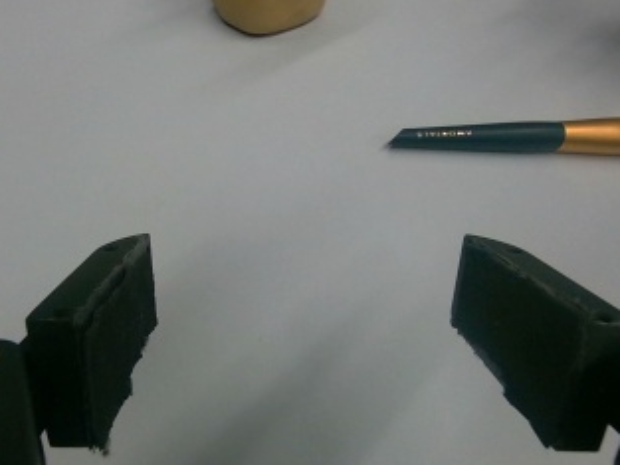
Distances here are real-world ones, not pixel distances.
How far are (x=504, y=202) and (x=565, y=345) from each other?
181 millimetres

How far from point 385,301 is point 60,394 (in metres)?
0.15

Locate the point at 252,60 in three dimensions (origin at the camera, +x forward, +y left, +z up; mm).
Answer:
(276, 38, 112)

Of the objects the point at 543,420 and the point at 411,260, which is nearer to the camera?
the point at 543,420

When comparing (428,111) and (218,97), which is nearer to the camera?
(218,97)

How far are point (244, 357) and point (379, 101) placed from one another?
179 mm

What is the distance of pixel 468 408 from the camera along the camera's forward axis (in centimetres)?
17.4

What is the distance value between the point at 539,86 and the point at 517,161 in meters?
0.08

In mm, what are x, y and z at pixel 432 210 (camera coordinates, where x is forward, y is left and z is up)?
(229, -62, 11)

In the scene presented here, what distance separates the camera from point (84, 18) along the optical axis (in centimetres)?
27.5

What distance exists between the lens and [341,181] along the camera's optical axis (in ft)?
0.76

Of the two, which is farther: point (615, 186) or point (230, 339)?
point (615, 186)

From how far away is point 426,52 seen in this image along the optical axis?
0.31 metres

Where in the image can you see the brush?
(541, 137)

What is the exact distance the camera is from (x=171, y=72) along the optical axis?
258 mm

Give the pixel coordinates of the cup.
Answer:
(268,12)

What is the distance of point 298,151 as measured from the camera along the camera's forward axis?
0.24m

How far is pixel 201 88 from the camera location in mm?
254

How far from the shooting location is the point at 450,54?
312 millimetres
